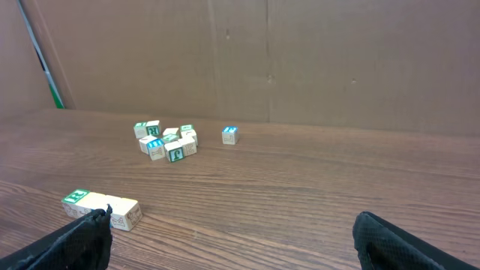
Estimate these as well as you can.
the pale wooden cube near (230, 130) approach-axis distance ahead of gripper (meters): 0.42
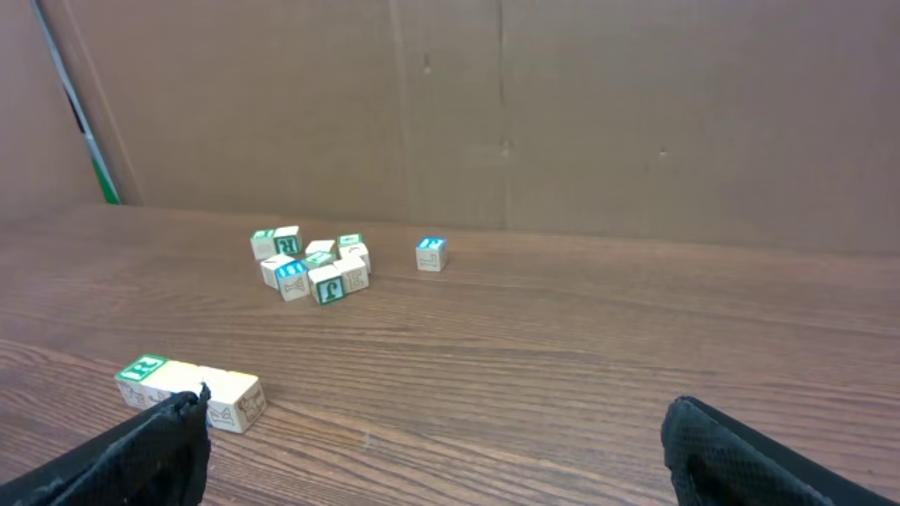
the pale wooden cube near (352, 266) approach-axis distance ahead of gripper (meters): 0.39
